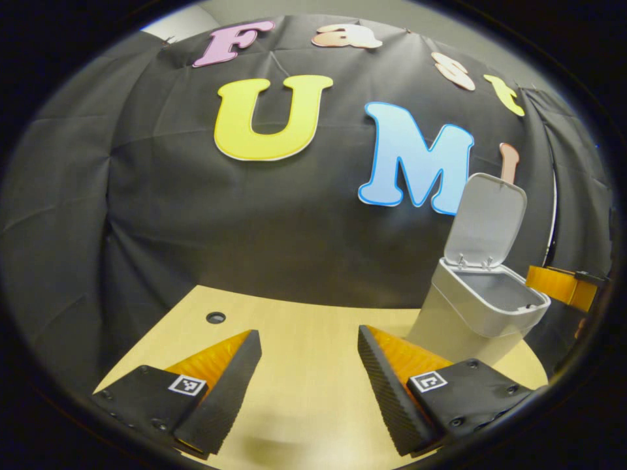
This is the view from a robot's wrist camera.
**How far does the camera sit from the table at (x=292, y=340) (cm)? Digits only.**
47.3

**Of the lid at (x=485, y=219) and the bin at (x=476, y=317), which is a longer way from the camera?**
lid

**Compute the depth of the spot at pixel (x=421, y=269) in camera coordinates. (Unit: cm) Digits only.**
57.3

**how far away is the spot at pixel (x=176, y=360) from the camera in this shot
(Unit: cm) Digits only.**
31.4

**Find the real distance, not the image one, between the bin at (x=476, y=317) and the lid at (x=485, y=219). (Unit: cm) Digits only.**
23.8

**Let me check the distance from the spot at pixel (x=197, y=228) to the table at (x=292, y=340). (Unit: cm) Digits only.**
46.0

